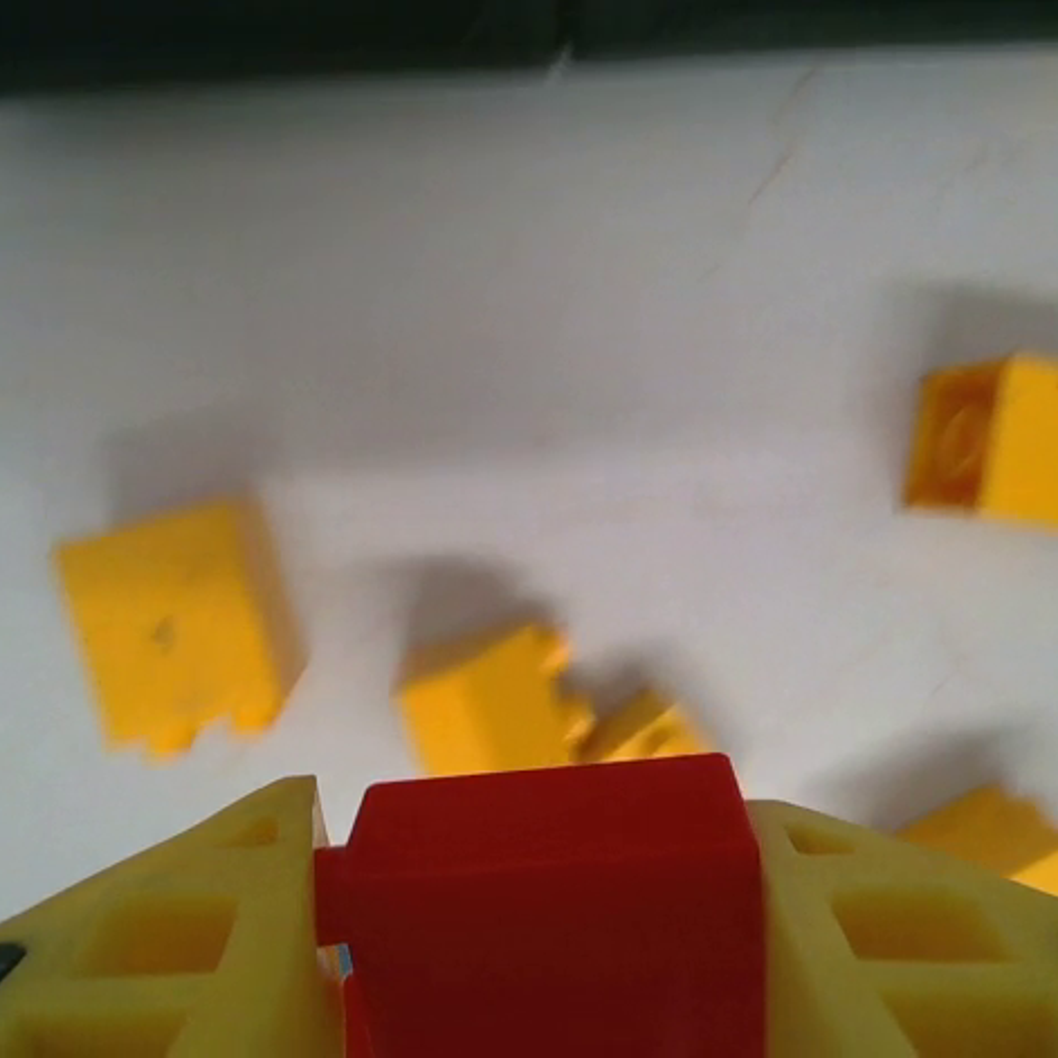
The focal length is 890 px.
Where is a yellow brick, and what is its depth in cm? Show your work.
Location: (180, 614)
Opposite edges: (154, 520), (210, 719)
Size in pixels = √((210 - 154)² + (719 - 520)²) = 207 px
Actual size ≈ 3.7 cm
Depth = focal length · actual size / size in pixels = 890 · 3.7 / 207 = 15.9 cm
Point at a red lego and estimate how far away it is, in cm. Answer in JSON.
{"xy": [544, 913], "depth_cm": 7.7}
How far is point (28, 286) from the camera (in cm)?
18.1
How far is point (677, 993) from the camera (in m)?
0.079
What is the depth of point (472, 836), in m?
0.080
